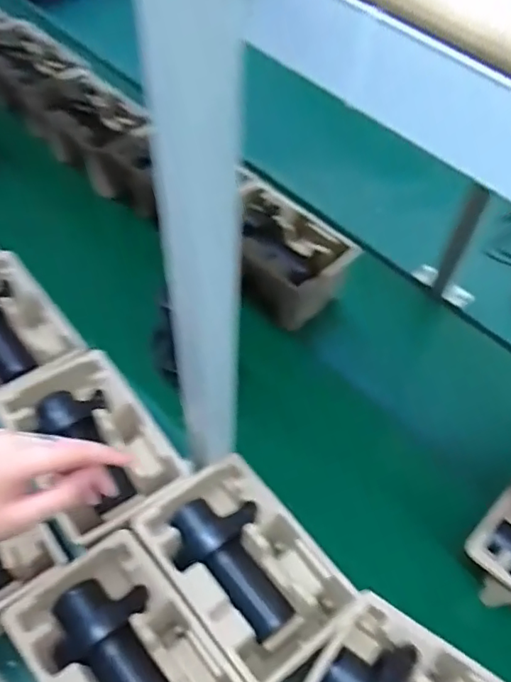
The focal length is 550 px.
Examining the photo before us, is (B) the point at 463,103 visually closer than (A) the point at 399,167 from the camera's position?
Yes

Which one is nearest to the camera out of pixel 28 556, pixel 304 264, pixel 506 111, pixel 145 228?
pixel 506 111

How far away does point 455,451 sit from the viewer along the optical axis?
863mm

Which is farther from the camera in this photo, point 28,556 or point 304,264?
point 304,264

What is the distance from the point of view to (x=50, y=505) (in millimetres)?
390

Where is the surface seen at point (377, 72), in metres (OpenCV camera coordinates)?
(0.054, -0.116, 0.259)

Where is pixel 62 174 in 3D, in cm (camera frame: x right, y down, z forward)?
(-38.9, -32.9, 119.8)

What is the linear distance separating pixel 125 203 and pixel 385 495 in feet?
2.345

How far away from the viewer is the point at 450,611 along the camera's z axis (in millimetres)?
783

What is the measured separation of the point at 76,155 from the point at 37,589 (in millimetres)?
845

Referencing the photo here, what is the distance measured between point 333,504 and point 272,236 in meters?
0.454

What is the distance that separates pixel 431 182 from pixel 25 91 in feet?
2.639

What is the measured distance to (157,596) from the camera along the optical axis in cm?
54.6

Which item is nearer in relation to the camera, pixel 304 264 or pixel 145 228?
pixel 304 264

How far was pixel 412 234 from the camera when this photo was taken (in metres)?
1.315

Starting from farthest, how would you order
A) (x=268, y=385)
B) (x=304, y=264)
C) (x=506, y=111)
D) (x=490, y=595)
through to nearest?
(x=304, y=264), (x=268, y=385), (x=490, y=595), (x=506, y=111)

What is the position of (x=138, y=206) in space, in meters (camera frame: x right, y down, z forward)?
(-0.215, -0.244, 1.084)

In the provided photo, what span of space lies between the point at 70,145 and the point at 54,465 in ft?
2.907

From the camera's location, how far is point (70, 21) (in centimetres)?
164.0

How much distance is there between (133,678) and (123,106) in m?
0.951

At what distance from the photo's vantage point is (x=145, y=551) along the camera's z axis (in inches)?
22.32

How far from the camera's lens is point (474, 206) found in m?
0.853

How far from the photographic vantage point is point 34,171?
1.234 meters
